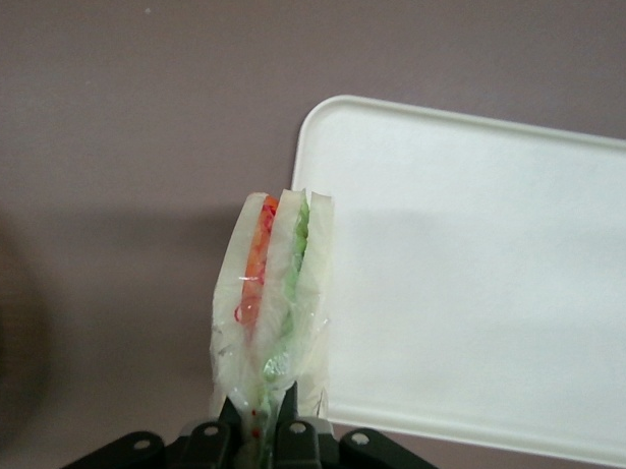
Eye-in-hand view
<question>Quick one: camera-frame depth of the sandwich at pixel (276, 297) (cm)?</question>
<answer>14.6</answer>
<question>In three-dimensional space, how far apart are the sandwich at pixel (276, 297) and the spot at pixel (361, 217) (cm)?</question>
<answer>18.5</answer>
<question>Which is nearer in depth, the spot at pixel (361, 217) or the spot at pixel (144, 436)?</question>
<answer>spot at pixel (144, 436)</answer>
